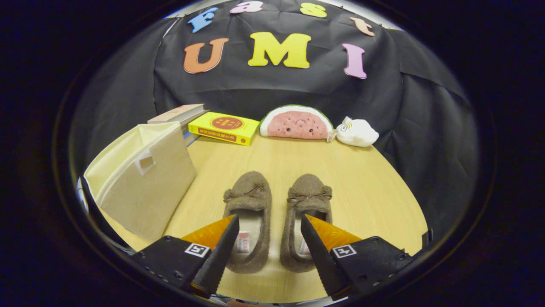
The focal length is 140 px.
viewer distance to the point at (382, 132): 0.775 m
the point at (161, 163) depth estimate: 0.174 m
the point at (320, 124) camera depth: 0.503 m
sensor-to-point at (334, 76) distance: 0.623 m
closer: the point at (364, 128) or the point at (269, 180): The point at (269, 180)
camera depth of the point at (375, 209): 0.234 m
